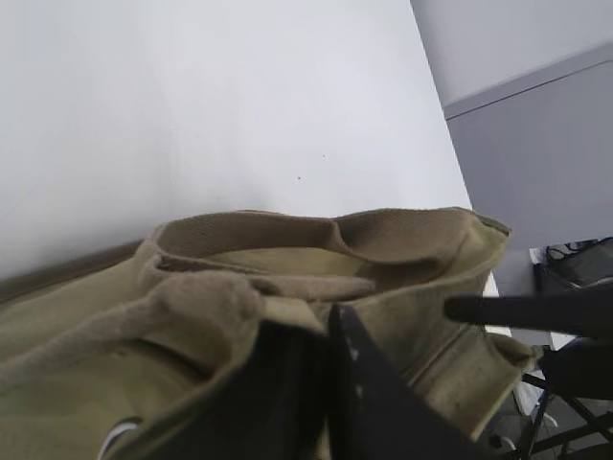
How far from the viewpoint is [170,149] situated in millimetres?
250

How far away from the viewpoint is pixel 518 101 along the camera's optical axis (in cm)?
84.7

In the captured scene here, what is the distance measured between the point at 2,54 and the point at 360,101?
275mm

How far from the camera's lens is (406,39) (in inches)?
20.26

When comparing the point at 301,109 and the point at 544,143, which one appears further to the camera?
the point at 544,143

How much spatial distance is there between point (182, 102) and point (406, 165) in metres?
0.25

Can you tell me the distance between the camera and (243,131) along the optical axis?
29.1cm

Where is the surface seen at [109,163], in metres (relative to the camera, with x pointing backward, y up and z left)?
(-0.226, 0.025, 0.095)

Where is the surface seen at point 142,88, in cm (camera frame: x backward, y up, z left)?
(-24.4, 6.6, 8.6)

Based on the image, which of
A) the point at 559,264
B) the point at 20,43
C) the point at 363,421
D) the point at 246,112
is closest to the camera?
the point at 363,421

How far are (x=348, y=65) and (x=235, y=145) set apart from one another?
170mm

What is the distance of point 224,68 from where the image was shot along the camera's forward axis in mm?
288

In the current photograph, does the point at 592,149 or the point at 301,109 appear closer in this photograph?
the point at 301,109

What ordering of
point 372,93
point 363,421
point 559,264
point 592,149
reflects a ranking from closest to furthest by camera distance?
1. point 363,421
2. point 372,93
3. point 592,149
4. point 559,264

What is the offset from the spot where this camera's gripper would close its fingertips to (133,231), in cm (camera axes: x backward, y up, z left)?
(-10.8, 2.5, 8.7)

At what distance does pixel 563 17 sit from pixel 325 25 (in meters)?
0.30

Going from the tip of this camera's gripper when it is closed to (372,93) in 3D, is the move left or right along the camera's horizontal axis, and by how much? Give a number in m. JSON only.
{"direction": "right", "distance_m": 0.055}

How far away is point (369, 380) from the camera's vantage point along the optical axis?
0.268ft

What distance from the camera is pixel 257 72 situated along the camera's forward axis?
0.31 metres

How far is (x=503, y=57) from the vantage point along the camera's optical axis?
58.1 cm

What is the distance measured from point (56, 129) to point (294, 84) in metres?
0.17

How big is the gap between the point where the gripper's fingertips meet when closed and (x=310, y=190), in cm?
21.9

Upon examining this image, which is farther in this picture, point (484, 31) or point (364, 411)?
point (484, 31)

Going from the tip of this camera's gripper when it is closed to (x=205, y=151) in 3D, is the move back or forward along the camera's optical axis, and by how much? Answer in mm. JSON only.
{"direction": "forward", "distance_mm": 147}

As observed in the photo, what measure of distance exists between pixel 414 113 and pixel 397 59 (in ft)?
0.19

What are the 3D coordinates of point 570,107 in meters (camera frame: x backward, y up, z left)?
(-0.808, 0.185, -0.444)

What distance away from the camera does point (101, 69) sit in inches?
9.05
